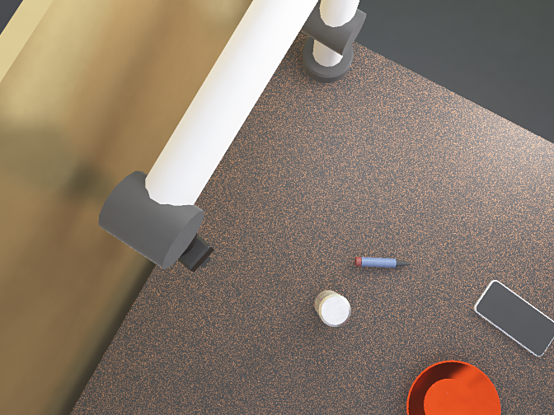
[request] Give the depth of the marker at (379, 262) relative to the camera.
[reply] 89.0 centimeters
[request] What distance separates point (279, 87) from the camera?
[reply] 95.6 centimeters
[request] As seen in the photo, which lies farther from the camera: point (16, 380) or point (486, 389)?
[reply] point (486, 389)
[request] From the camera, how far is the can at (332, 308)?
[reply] 76.8 centimeters
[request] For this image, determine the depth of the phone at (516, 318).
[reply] 88.0 centimeters
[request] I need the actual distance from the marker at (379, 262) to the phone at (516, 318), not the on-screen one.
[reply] 28.1 centimeters
